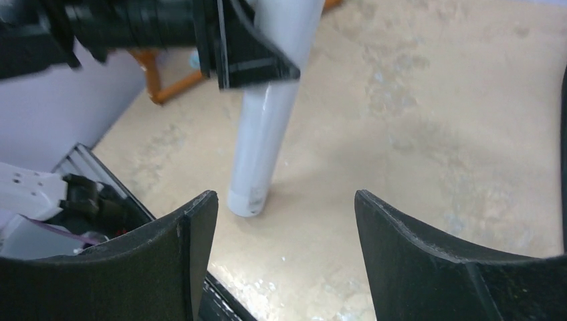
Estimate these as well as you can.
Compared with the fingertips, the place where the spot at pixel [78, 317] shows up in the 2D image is lower.
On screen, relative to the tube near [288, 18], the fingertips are lower.
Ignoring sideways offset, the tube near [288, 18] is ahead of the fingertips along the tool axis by 19 centimetres.
